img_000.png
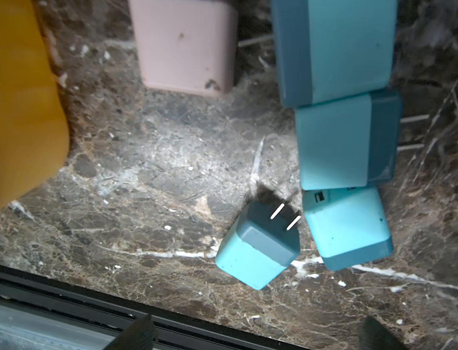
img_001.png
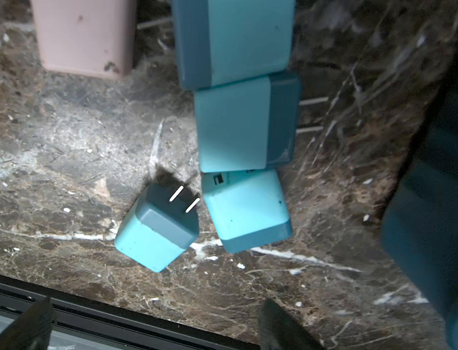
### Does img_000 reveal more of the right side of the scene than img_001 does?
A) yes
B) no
B)

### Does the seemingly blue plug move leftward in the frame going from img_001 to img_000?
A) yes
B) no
B)

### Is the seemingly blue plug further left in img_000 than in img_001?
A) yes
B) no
B)

